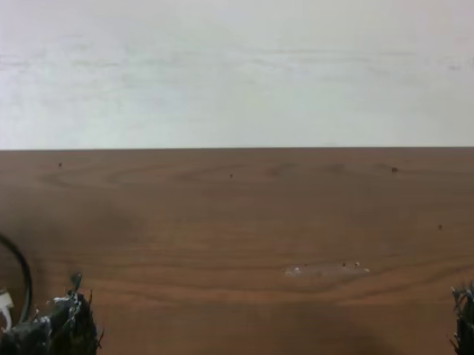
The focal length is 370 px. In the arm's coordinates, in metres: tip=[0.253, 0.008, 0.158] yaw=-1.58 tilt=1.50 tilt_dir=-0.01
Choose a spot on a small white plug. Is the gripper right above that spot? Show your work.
Small white plug: pixel (0, 302)
Going straight down, the gripper lands: below the image
Error right in the image ~ -0.253 m
Error up in the image ~ 0.177 m
Image right, in the arm's axes = (cos(yaw), sin(yaw)) = (cos(-1.58), sin(-1.58)) = (-0.009, -1.000)
Image up, in the arm's axes = (-sin(yaw), cos(yaw)) = (1.000, -0.009)
Move = error right * image right + error up * image up = -0.253 * (-0.009, -1.000) + 0.177 * (1.000, -0.009) = (0.179, 0.251) m
Target = tip + move = (0.253, 0.008) + (0.179, 0.251) = (0.432, 0.259) m
Distance to move = sqrt(0.179**2 + 0.251**2) = 0.308 m
Lined up (within 0.02 m)? 0.308 >= 0.02, so no
